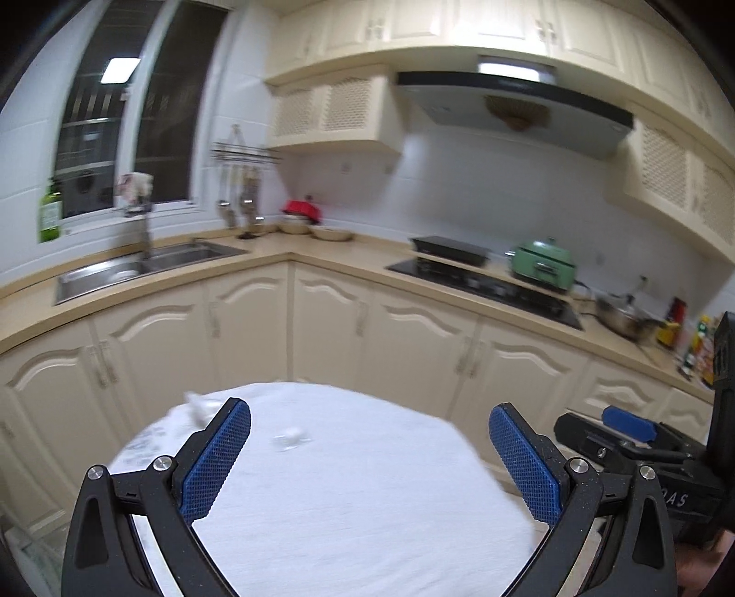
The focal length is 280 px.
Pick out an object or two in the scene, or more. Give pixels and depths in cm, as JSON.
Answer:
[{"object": "small crumpled wrapper", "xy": [289, 440], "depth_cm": 32.4}]

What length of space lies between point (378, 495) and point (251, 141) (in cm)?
159.9

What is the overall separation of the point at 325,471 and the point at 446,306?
2.249 feet

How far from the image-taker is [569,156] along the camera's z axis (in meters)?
0.922

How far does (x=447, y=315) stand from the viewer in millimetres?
883

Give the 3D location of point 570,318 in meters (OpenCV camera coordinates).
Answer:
(0.666, -0.010, 0.810)

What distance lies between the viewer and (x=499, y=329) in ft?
2.678

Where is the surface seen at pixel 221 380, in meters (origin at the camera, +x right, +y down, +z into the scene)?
(-0.512, 0.205, 0.910)

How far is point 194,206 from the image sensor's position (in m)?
1.113

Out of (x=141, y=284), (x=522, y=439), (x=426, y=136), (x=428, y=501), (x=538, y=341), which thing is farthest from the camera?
(x=426, y=136)

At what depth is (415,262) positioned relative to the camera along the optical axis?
44.01 inches

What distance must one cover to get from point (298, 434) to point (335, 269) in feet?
2.460

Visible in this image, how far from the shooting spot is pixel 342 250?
1.208m

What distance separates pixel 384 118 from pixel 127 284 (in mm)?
1136

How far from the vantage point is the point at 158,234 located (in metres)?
0.991

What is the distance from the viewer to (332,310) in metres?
1.084

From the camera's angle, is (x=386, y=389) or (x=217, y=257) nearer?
(x=217, y=257)

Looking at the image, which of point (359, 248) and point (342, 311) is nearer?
point (342, 311)
